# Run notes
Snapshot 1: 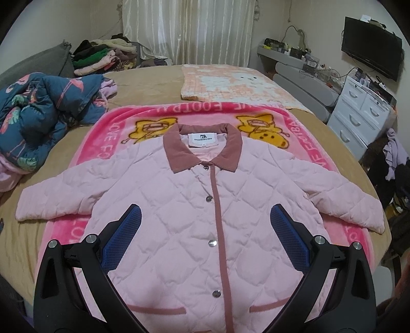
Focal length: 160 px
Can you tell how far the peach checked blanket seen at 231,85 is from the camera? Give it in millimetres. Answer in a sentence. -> The range from the camera to the peach checked blanket seen at 231,85 is 957 millimetres.
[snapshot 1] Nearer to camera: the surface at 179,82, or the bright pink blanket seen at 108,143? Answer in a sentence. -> Between the bright pink blanket seen at 108,143 and the surface at 179,82, the nearer to the camera turns out to be the bright pink blanket seen at 108,143.
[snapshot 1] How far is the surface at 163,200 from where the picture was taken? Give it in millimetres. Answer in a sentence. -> The camera depth at the surface at 163,200 is 329 millimetres.
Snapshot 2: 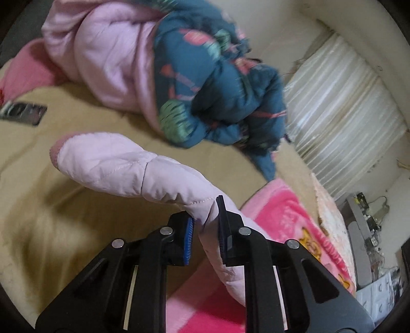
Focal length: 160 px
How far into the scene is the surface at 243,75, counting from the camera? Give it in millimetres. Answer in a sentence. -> Relative to the camera, the surface at 243,75 sits at a depth of 443 millimetres.
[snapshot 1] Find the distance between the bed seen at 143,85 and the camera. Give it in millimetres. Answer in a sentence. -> The distance from the camera to the bed seen at 143,85 comes out to 946 millimetres.
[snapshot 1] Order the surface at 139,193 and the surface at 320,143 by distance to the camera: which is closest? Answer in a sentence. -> In the comparison between the surface at 139,193 and the surface at 320,143, the closer to the camera is the surface at 139,193.
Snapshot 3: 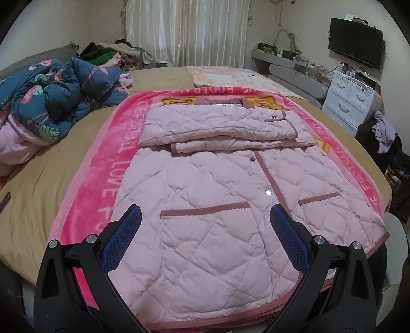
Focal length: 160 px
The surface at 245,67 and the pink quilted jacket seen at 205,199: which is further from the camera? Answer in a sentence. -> Between the surface at 245,67 and the pink quilted jacket seen at 205,199, the one lying at greater depth is the surface at 245,67.
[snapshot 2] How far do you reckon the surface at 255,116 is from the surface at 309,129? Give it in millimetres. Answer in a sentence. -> Measured in 3D, the distance from the surface at 255,116 to the surface at 309,129 is 2193 millimetres.
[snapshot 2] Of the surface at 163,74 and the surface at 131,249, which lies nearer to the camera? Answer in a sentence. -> Checking the surface at 163,74 against the surface at 131,249, the one with less depth is the surface at 131,249.
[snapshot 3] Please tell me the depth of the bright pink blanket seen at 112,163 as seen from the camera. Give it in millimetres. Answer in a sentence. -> From the lens, the bright pink blanket seen at 112,163 is about 367 millimetres away.
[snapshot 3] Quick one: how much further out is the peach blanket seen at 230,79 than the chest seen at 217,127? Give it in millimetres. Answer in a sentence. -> Subtracting the depth of the chest seen at 217,127 from that of the peach blanket seen at 230,79 gives 726 millimetres.
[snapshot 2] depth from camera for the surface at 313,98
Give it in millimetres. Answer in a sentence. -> Seen from the camera, the surface at 313,98 lies at a depth of 1921 millimetres.
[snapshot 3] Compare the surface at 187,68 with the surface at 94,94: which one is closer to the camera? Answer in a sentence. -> Of the surface at 94,94 and the surface at 187,68, the one nearer the lens is the surface at 94,94.
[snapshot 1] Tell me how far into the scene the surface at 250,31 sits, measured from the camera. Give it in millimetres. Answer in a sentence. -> The camera sees the surface at 250,31 at a depth of 1875 millimetres.
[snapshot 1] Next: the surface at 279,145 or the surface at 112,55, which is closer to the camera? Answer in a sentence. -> For the surface at 279,145 versus the surface at 112,55, closer to the camera is the surface at 279,145.
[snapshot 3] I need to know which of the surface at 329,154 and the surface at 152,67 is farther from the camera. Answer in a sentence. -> Out of the surface at 329,154 and the surface at 152,67, the one further from the camera is the surface at 152,67.
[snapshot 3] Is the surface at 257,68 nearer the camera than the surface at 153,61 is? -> no
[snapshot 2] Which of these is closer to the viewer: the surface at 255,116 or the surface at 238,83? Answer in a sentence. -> Weighing the surface at 255,116 against the surface at 238,83 for camera distance, the nearer is the surface at 238,83.
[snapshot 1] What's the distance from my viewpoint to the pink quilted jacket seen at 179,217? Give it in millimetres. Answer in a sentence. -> From the look of it, the pink quilted jacket seen at 179,217 is 303 millimetres from the camera.
